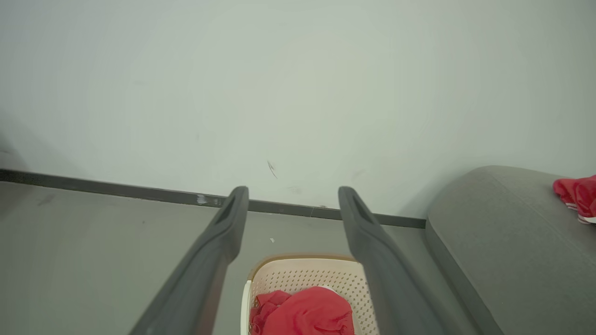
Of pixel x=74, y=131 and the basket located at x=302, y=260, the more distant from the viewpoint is pixel x=74, y=131.
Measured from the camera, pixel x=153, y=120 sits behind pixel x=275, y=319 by 10.4 cm.
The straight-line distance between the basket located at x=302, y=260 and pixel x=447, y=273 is 48.4 cm.
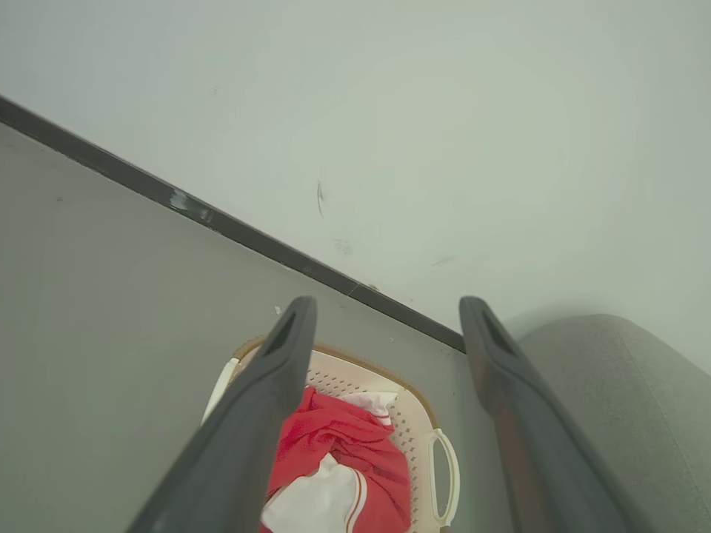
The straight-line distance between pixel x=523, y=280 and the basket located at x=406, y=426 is 37.5 cm.
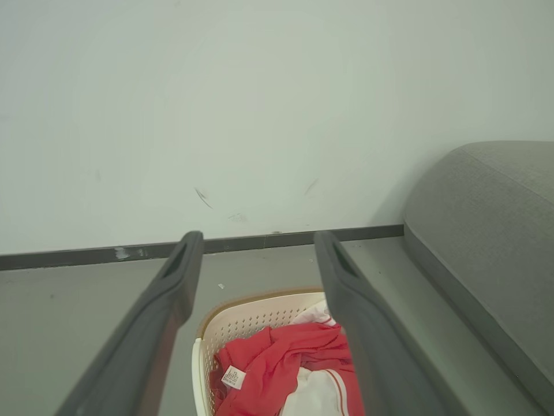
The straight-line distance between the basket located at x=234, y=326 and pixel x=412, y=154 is 56.5 cm.
